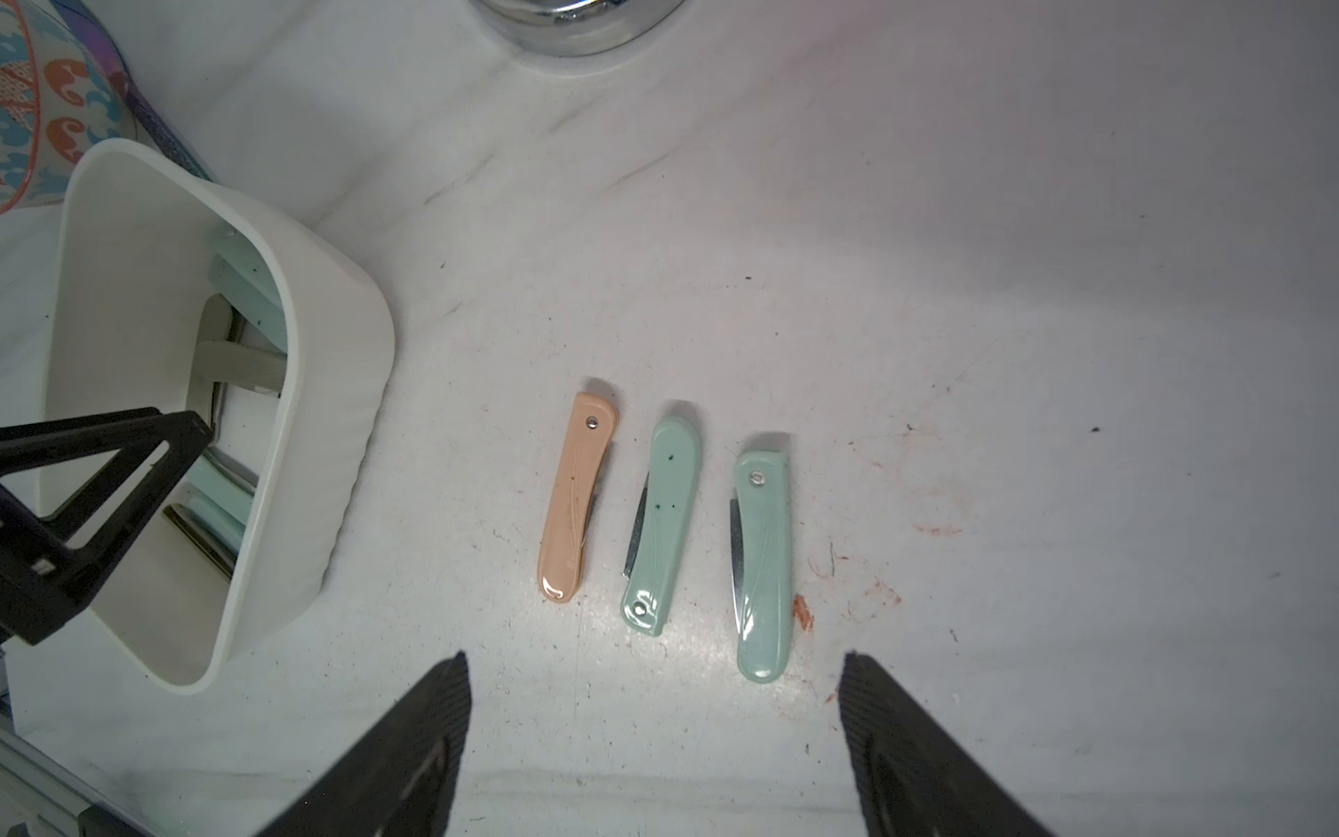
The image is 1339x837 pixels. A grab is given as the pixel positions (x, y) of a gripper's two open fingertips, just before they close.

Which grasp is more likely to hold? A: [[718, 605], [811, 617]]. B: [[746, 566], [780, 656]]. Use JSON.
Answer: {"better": "A", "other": "too_narrow"}

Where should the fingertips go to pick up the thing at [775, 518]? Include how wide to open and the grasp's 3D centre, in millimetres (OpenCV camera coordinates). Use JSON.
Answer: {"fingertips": [[712, 558], [815, 564]], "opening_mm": 44, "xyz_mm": [50, 59, 207]}

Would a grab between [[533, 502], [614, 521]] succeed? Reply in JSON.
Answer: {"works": true}

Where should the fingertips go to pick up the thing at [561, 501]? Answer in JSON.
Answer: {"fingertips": [[541, 483], [615, 513]]}

